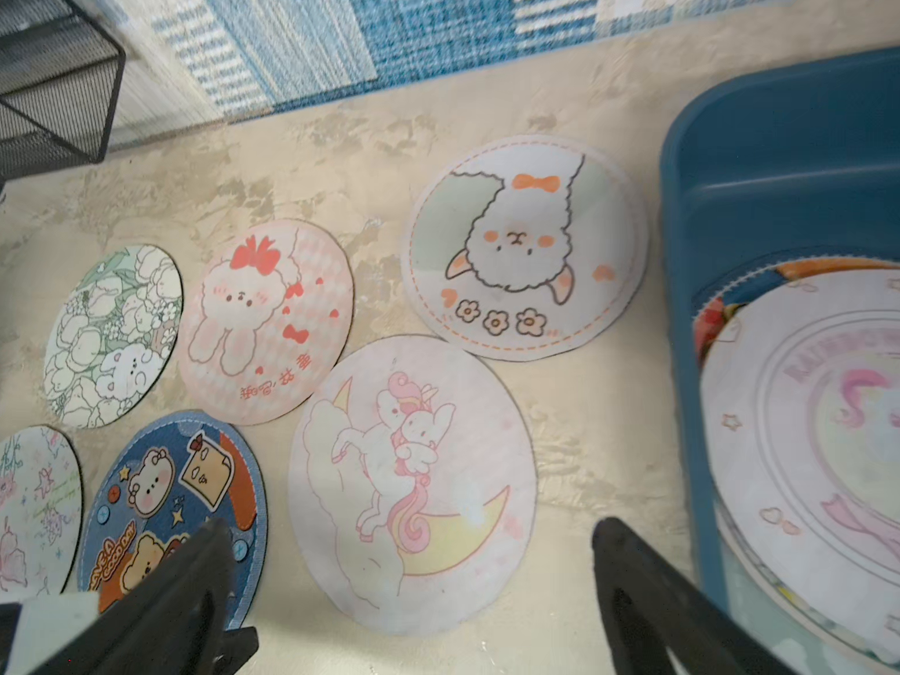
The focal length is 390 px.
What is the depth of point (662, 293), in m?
0.262
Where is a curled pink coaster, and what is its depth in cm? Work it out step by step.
Pixel: (267, 308)
Opposite edges: (198, 402), (333, 240)
Span in the image = sqrt((333 - 198)^2 + (402 - 240)^2) = 211 px
Actual span ≈ 17.7 cm
Depth = focal length * actual span / span in the image = 390 * 17.7 / 211 = 32.7 cm
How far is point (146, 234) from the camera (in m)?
0.435
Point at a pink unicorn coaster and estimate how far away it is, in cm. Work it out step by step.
Pixel: (410, 470)
Opposite edges: (289, 485), (535, 485)
Span in the image = 535 - 289 = 246 px
Actual span ≈ 17.8 cm
Depth = focal length * actual span / span in the image = 390 * 17.8 / 246 = 28.2 cm
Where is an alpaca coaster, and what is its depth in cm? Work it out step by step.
Pixel: (526, 238)
Opposite edges: (416, 206), (635, 290)
Span in the image = sqrt((635 - 416)^2 + (290 - 206)^2) = 235 px
Actual span ≈ 17.8 cm
Depth = focal length * actual span / span in the image = 390 * 17.8 / 235 = 29.5 cm
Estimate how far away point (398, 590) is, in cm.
25.3
